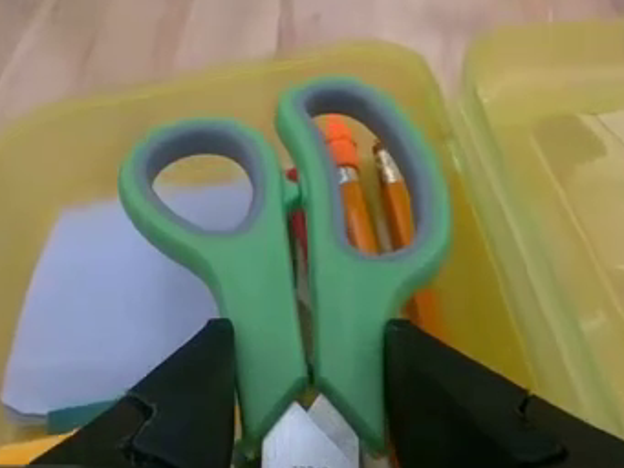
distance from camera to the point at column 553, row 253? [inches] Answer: Close to 7.1 in.
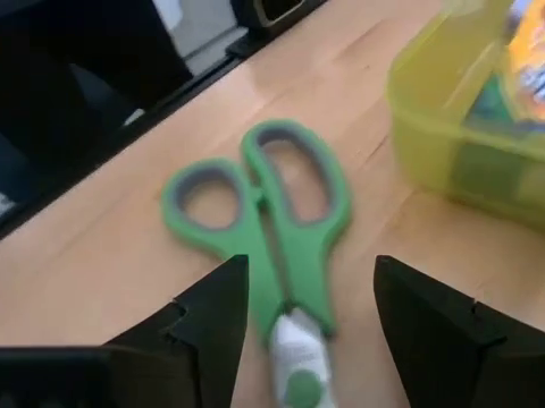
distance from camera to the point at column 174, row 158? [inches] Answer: Close to 8.1 in.
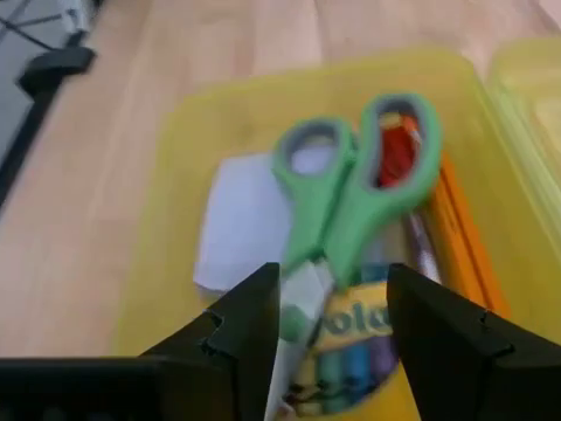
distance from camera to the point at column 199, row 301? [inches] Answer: Close to 6.4 in.
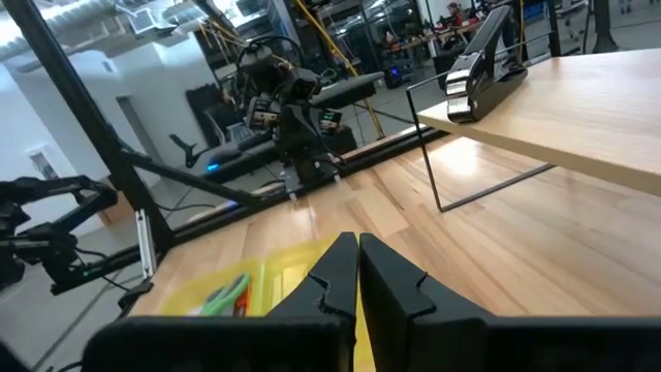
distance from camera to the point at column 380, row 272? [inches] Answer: Close to 3.0 in.
